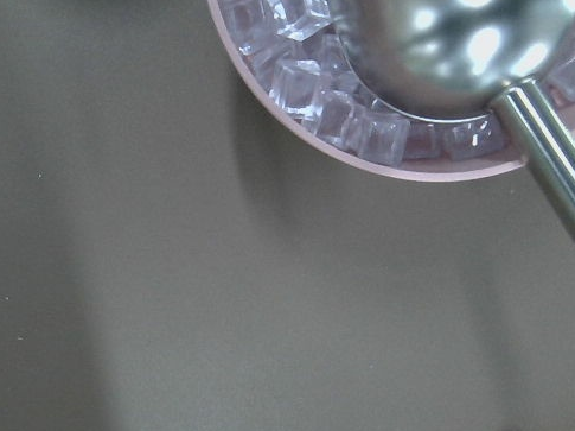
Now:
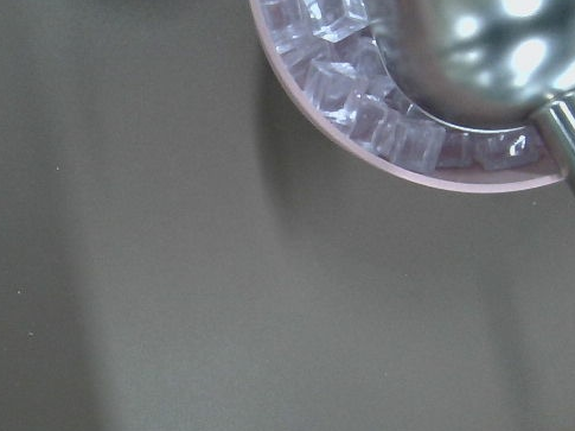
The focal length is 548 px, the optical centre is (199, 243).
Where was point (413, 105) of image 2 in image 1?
[377, 99]
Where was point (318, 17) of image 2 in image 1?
[282, 16]
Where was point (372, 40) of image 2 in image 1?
[336, 37]
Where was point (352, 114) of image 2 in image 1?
[319, 110]
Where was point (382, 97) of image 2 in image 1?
[350, 93]
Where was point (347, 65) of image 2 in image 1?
[312, 63]
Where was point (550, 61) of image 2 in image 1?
[505, 48]
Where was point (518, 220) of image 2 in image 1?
[496, 208]
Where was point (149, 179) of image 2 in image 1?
[130, 183]
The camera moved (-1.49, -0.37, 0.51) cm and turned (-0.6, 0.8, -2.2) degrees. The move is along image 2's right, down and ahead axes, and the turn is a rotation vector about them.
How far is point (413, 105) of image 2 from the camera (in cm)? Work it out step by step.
Same point in image 1: (377, 99)
Lens distortion: small
Corrected for the turn = (377, 99) rotated by (0.6, -0.8, 2.2) degrees = (375, 100)
Disparity in x = 375 - 413 = -38 px
Pixels from centre = 375 - 199 = 176 px
Depth = (focal length * move right - pixels from centre * move ahead) / disparity = (548 * (-1.49) - 176 * 0.51) / (-38) = (-816.52 - 89.76) / (-38) = -906.28 / (-38) = 23.8 cm
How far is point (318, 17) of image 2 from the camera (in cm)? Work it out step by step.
Same point in image 1: (282, 16)
Lens distortion: small
Corrected for the turn = (282, 16) rotated by (0.6, -0.8, 2.2) degrees = (283, 13)
Disparity in x = 283 - 318 = -35 px
Pixels from centre = 283 - 199 = 84 px
Depth = (focal length * move right - pixels from centre * move ahead) / disparity = (548 * (-1.49) - 84 * 0.51) / (-35) = (-816.52 - 42.84) / (-35) = -859.36 / (-35) = 24.6 cm
